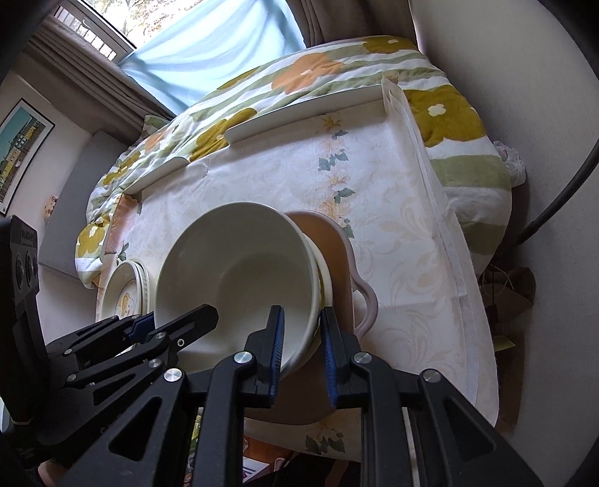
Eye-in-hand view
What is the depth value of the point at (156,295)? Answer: 0.130 m
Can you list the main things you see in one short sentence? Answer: I see bowls, a tablecloth, a bed with flowered bedding, curtains, a framed picture and black gripper parts.
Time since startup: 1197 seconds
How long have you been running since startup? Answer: I have been running for 1197 seconds since startup.
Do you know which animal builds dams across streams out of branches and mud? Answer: The beaver.
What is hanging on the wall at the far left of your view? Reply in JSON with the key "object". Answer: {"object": "framed picture"}
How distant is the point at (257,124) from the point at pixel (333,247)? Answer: 0.257 m
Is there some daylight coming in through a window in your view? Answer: Yes, there is.
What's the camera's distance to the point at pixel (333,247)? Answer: 0.140 m
